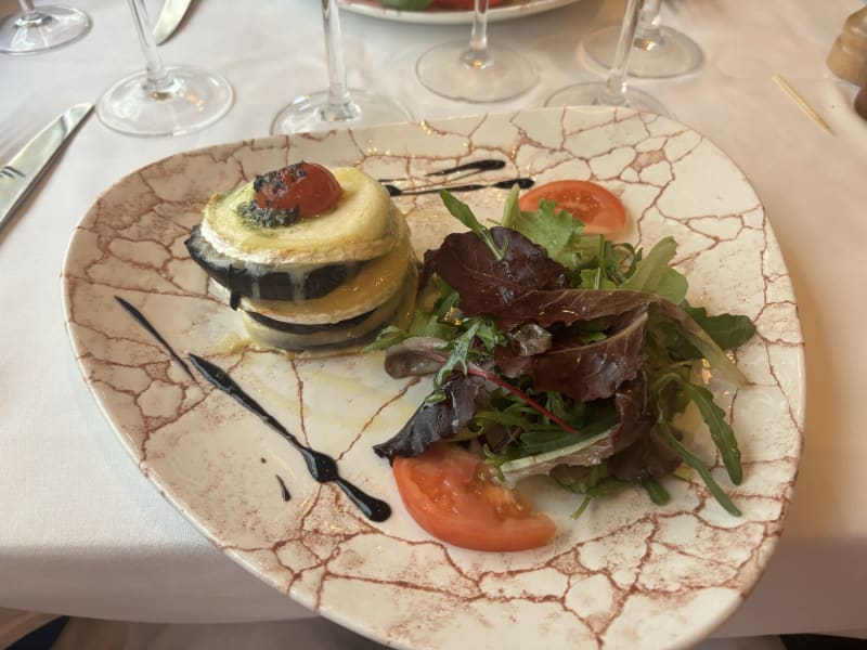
Prompt: What is the longest measurement of the tomato slice located at (466, 502) (mm)? No need to be exact. Reply in plain English.
Response: 59 millimetres end to end.

Prompt: How wide is the mixed salad greens located at (563, 356), for grasping purposes (mm)? No need to be exact. Reply in plain English.
Response: Close to 116 millimetres.

Prompt: Check whether the width of the eggplant mille-feuille stack located at (309, 258) is under 40 millimetres. Reply YES or NO.
Response: NO

Prompt: If I'm looking through this camera, how far away is the grilled eggplant slice located at (267, 273) (mm)? No need to be exact. Reply in plain English.
Response: 389 millimetres or so.

Prompt: Nearer to camera: the eggplant mille-feuille stack located at (309, 258), or the thin wooden stick located at (802, 103)? Reply in plain English.
Response: I'd say the eggplant mille-feuille stack.

Prompt: The grilled eggplant slice located at (267, 273) to the eggplant mille-feuille stack located at (309, 258), how far (mm)? No need to be exact. Reply in plain English.
Response: Close to 17 millimetres.

